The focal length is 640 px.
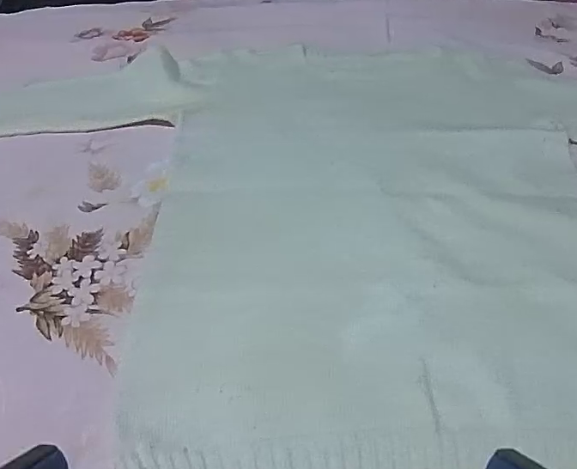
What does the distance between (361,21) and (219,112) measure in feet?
0.975

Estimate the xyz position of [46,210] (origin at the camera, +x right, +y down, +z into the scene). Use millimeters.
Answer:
(-204, -24, 515)

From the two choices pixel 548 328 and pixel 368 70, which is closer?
pixel 548 328

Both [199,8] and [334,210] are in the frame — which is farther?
[199,8]

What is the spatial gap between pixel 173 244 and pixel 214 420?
0.162 metres

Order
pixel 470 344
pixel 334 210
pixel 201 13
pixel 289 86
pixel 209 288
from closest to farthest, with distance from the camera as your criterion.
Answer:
pixel 470 344
pixel 209 288
pixel 334 210
pixel 289 86
pixel 201 13

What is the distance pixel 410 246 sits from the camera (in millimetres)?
461

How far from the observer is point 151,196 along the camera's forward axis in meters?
0.524

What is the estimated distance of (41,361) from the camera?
38.7 centimetres

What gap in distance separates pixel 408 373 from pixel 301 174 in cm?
22.2

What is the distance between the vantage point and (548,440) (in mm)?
328

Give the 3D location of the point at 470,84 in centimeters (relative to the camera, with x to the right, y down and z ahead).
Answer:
(19.9, -16.8, 67.4)

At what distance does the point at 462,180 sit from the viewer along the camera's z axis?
528 mm

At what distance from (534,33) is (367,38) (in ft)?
0.805

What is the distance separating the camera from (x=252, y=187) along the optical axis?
525 mm

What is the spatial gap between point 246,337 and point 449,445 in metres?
0.144

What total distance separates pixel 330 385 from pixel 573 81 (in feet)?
1.746

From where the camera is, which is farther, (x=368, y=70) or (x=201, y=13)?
(x=201, y=13)

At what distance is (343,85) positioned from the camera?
2.201ft

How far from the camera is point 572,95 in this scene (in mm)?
669

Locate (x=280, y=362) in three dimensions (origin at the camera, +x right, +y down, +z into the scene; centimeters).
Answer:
(-0.5, 7.7, 38.2)

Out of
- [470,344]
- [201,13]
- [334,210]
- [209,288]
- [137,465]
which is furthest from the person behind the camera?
[201,13]

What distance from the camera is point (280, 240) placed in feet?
1.543
